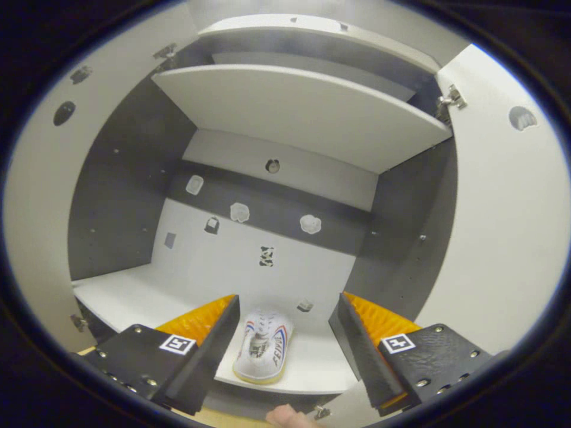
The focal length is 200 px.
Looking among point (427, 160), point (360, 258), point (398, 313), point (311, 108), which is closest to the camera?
point (398, 313)

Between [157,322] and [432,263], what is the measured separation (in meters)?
0.39

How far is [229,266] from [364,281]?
0.953 feet

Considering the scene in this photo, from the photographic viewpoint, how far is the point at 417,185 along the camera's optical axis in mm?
241

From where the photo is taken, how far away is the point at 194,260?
0.41 m

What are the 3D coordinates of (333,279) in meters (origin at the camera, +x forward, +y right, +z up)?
(0.402, 0.109, -0.170)

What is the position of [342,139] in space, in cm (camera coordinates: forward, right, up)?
(33.1, 10.8, 16.4)

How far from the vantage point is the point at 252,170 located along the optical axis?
1.397 feet

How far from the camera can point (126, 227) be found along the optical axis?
0.957 feet

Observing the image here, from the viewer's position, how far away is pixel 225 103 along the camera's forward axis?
0.962 ft

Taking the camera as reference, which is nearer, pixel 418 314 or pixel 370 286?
pixel 418 314

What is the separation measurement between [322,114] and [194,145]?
325mm

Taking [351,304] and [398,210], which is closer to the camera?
[351,304]

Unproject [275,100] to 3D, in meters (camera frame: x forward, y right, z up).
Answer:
(0.260, -0.017, 0.211)

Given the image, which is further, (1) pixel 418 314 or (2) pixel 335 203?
(2) pixel 335 203

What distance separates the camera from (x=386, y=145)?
0.29 meters

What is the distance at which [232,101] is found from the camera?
0.29 metres

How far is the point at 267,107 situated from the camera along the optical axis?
0.29 metres

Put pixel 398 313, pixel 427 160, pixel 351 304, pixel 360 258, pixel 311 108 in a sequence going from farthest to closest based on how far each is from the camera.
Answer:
1. pixel 360 258
2. pixel 311 108
3. pixel 427 160
4. pixel 398 313
5. pixel 351 304

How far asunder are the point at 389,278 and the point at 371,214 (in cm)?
20.3

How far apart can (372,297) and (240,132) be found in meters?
0.48

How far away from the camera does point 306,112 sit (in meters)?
0.27

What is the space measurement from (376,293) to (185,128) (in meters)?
0.55
